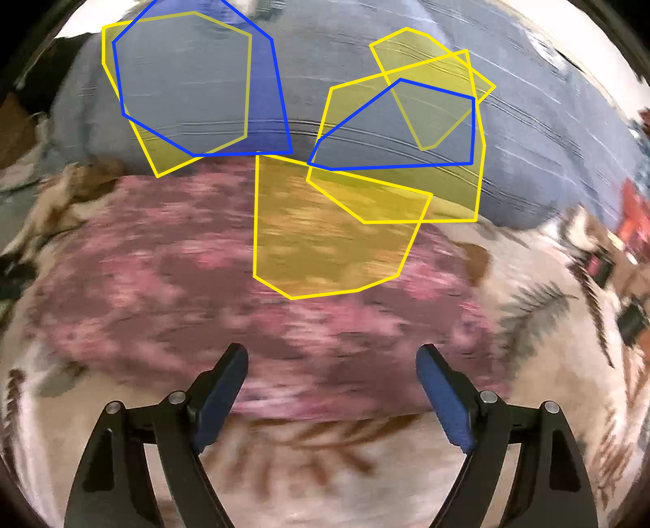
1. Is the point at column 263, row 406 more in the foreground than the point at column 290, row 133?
yes
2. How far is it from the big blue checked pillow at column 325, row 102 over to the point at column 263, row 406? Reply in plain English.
Taking depth into account, the big blue checked pillow at column 325, row 102 and the point at column 263, row 406 are 326 mm apart.
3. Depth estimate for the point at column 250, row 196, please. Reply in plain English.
In this image, the depth of the point at column 250, row 196 is roughly 253 mm.
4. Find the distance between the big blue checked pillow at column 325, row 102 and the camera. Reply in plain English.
The image puts the big blue checked pillow at column 325, row 102 at a depth of 261 mm.
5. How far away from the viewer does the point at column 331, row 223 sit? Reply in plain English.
The z-distance from the camera to the point at column 331, row 223 is 227 mm.
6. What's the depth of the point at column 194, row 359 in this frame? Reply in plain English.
From where the picture was taken, the point at column 194, row 359 is about 119 mm away.
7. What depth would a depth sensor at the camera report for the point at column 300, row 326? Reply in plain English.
The point at column 300, row 326 has a depth from the camera of 149 mm.
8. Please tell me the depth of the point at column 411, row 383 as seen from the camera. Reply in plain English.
From where the picture was taken, the point at column 411, row 383 is about 132 mm away.
